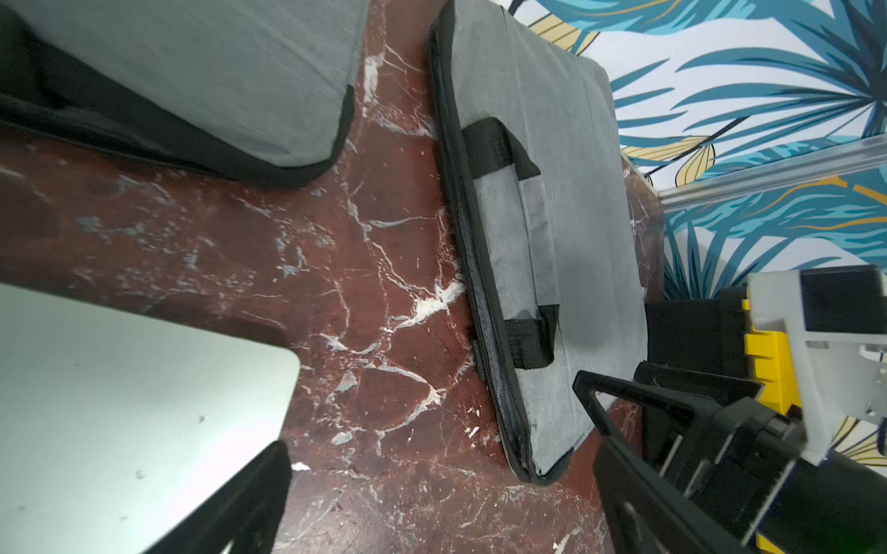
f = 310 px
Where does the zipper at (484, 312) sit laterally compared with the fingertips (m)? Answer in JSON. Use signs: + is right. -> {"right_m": 0.033}
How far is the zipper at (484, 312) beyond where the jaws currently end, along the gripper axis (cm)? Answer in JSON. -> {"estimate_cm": 14.5}
